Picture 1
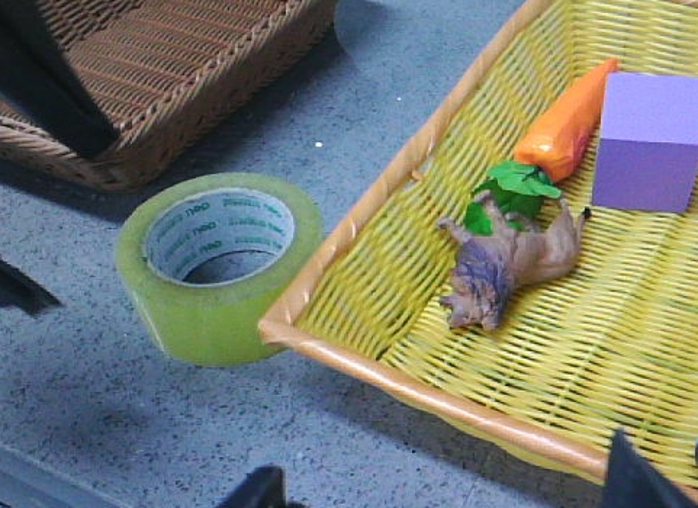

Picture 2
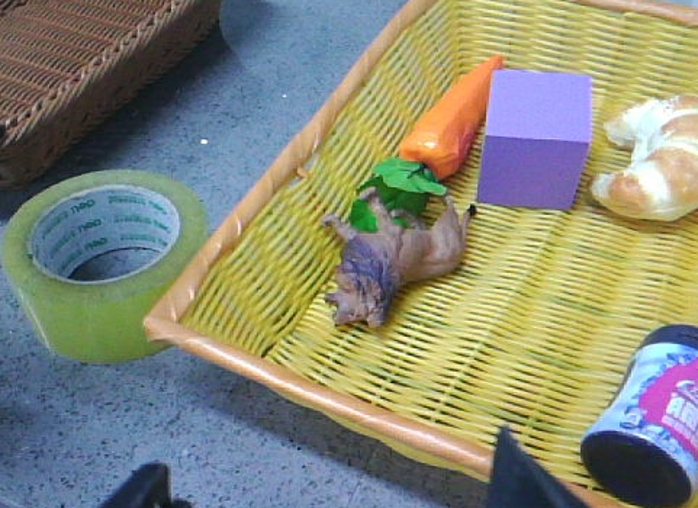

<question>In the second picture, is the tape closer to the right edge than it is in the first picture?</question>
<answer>No</answer>
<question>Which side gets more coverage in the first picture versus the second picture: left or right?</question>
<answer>Left</answer>
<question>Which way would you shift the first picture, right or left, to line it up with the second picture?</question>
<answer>Left</answer>
